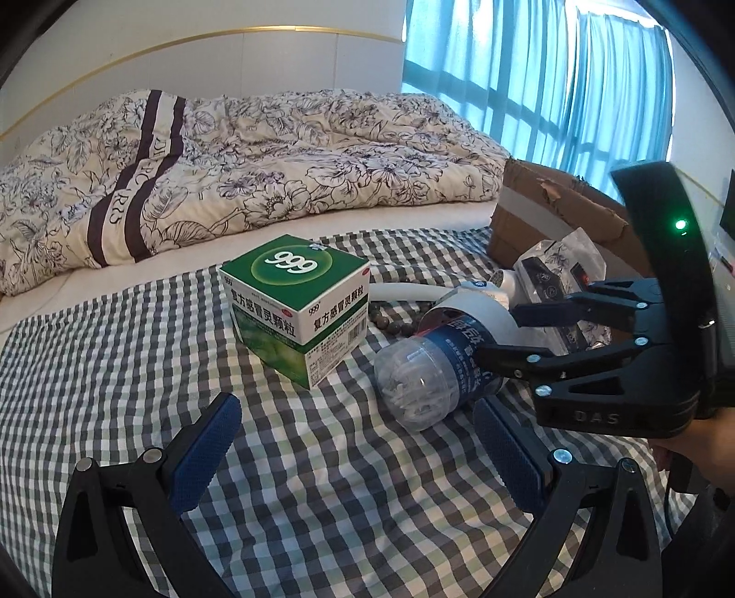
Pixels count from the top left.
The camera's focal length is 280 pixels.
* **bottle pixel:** (426,368)
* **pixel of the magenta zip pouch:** Not in frame
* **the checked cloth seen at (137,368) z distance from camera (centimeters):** 19.9
